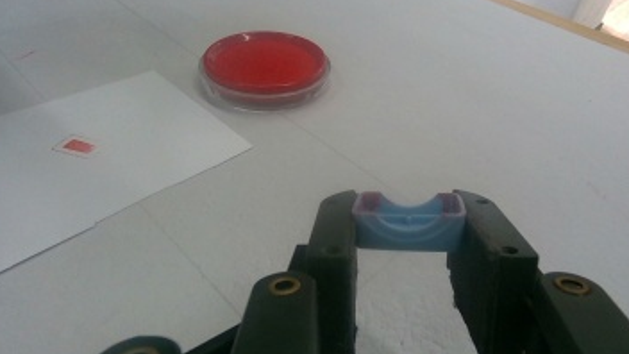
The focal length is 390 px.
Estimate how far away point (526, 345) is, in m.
0.071
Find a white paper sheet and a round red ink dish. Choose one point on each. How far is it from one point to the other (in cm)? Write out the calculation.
White paper sheet: pixel (158, 138), depth ≈ 20.2 cm
Round red ink dish: pixel (263, 67), depth ≈ 23.9 cm
Difference in the image plane ≈ 6.7 cm
Depth difference = 23.9 − 20.2 = 3.7 cm
Distance = √(difference in the image plane² + depth difference²) = √(6.7² + 3.7²) = 7.7 cm
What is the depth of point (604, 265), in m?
0.173
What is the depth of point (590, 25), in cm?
180.3
